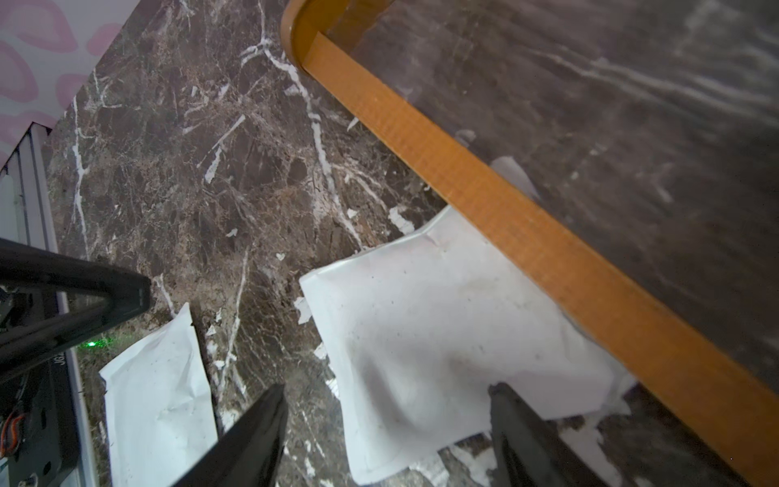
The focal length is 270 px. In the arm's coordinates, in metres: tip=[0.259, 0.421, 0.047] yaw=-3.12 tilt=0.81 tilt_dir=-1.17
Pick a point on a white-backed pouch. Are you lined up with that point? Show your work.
White-backed pouch: pixel (442, 337)
Going straight down, the gripper lands at: (408, 386)
Offset right in the picture: about 0.015 m
Offset up in the picture: about 0.019 m
Picture right, in the arm's axes = (cos(yaw), sin(yaw)) = (cos(-3.12), sin(-3.12)) = (-1.000, -0.022)
Picture up, in the arm's axes = (-sin(yaw), cos(yaw)) = (0.022, -1.000)
Move = offset right * picture right + offset up * picture up = 0.015 * (-1.000, -0.022) + 0.019 * (0.022, -1.000) = (-0.015, -0.019) m
Target = tip + move = (0.259, 0.421) + (-0.015, -0.019) = (0.244, 0.402) m
Distance to move = sqrt((-0.015)^2 + (-0.019)^2) = 0.024 m
Lined up (within 0.02 m)? 0.024 >= 0.02, so no
